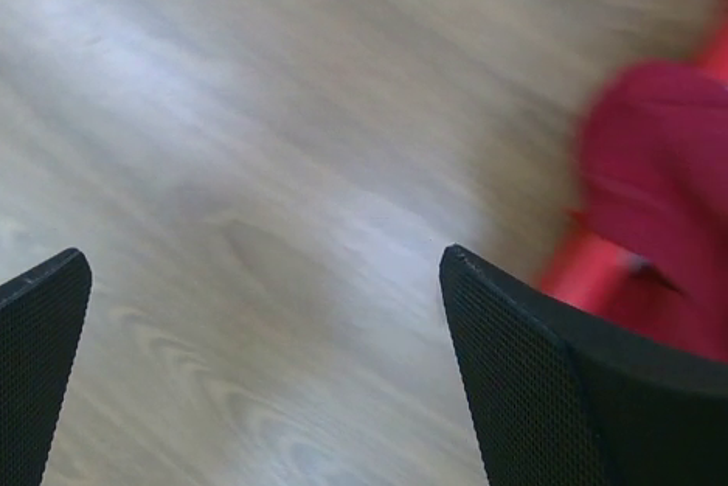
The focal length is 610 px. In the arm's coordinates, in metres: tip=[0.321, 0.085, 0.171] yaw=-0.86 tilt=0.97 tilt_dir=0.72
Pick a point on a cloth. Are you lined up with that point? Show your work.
Cloth: at (679, 159)
Spot straight below the gripper: (278, 253)
Offset right in the image ~ 0.148 m
Offset up in the image ~ 0.034 m
Image right, in the arm's axes = (cos(yaw), sin(yaw)) = (cos(-0.86), sin(-0.86)) = (0.652, -0.758)
Image up, in the arm's axes = (-sin(yaw), cos(yaw)) = (0.758, 0.652)
Move = offset right * image right + offset up * image up = 0.148 * (0.652, -0.758) + 0.034 * (0.758, 0.652) = (0.122, -0.090) m
Target = tip + move = (0.321, 0.085) + (0.122, -0.090) = (0.443, -0.005) m
Length of the move = sqrt(0.122**2 + (-0.090)**2) = 0.152 m
Lined up (within 0.02 m)? 0.152 >= 0.02, so no
